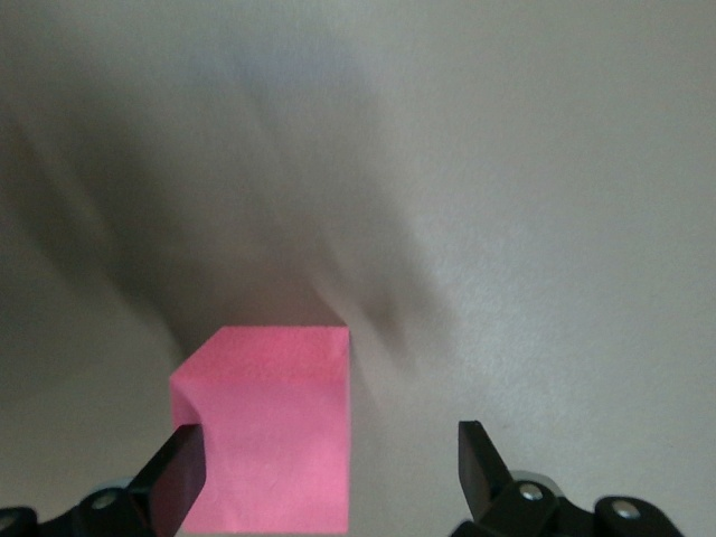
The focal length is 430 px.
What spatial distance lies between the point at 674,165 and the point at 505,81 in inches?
3.28

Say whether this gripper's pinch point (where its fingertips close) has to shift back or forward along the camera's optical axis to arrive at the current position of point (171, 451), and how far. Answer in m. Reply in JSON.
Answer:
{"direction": "back", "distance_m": 0.036}

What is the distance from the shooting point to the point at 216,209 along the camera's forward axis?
0.192 meters

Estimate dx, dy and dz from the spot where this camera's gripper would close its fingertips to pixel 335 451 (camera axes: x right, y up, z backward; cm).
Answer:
(0.2, -0.2, 1.6)

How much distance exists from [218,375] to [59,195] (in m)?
0.119

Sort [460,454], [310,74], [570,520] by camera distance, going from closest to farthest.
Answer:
1. [570,520]
2. [460,454]
3. [310,74]

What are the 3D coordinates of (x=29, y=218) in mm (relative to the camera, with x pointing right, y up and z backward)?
(-149, 23, -193)

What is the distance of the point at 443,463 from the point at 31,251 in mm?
219

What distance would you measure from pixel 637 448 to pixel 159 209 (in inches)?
9.98

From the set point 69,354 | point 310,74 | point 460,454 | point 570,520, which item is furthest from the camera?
point 69,354

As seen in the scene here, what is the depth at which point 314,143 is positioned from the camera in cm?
18.7

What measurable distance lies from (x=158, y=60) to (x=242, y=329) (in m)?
0.121

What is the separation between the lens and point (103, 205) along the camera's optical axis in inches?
7.55

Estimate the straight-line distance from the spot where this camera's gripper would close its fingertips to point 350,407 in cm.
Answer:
4.5

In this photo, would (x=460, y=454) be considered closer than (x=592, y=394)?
Yes

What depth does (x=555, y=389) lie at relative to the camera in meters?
0.206

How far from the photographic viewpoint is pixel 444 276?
0.197 metres

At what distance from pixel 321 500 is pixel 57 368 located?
0.483ft

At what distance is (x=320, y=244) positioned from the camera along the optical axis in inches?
7.67

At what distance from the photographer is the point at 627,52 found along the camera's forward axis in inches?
7.07

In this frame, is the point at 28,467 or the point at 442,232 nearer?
the point at 442,232

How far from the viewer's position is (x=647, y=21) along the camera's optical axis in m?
0.177

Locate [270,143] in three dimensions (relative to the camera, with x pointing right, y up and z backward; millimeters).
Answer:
(-39, 55, -187)

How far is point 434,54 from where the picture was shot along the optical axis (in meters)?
0.180

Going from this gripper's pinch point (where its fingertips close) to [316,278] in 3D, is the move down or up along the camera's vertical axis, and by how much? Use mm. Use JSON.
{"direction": "up", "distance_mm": 56}

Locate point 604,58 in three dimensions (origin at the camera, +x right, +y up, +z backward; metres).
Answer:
(0.103, 0.089, -0.180)
